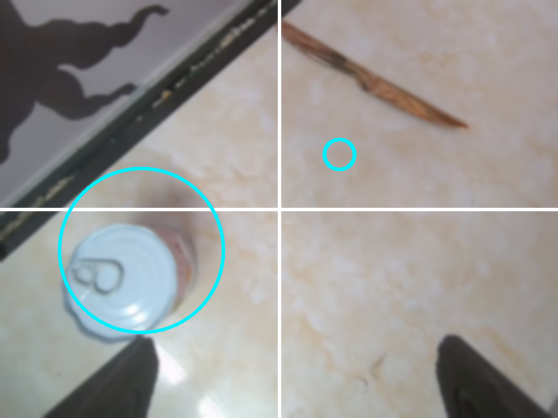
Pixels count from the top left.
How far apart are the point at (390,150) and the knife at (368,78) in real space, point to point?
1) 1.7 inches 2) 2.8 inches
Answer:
2)
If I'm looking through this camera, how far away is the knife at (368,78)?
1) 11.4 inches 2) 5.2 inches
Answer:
1)
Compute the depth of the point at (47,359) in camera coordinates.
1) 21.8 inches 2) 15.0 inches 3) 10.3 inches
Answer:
3)
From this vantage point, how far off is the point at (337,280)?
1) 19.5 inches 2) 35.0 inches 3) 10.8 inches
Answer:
3)
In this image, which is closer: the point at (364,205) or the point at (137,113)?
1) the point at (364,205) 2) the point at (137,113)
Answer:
1)
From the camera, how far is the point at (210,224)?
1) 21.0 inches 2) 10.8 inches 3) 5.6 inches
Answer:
2)
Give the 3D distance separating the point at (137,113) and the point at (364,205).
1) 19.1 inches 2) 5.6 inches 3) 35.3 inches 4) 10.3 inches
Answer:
4)
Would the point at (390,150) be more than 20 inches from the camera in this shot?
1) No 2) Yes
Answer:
1)
